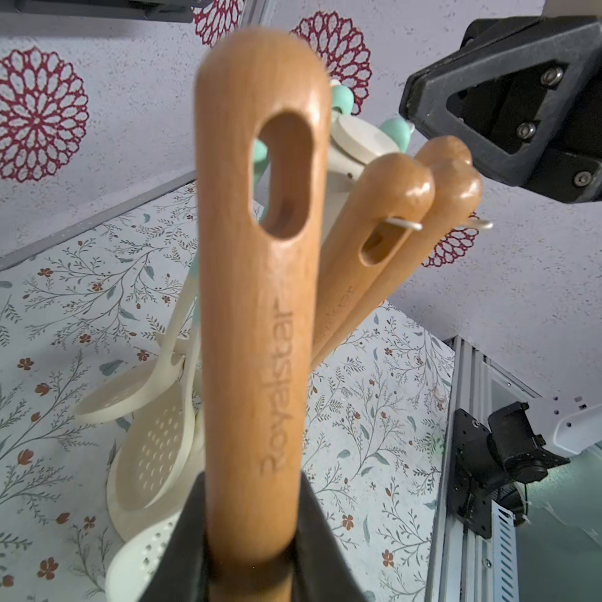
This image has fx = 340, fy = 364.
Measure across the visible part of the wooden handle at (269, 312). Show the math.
True span ≈ 1.7 cm
Opposite edges: (201, 314), (313, 312)
Span in pixels = √((313 − 201)² + (314 − 312)²) = 112 px
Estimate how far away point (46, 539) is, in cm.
32.9
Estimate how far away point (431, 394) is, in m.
0.637
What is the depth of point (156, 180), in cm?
71.9
